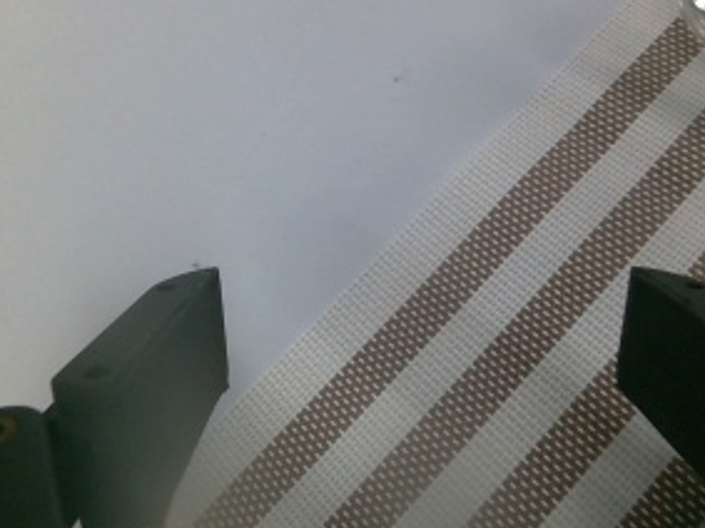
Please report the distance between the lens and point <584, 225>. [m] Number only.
0.14
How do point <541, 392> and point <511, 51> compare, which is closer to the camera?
point <541, 392>
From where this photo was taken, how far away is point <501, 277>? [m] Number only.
0.14
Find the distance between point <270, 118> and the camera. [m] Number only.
0.17
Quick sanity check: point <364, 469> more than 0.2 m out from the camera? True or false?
false
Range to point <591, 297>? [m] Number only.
0.13
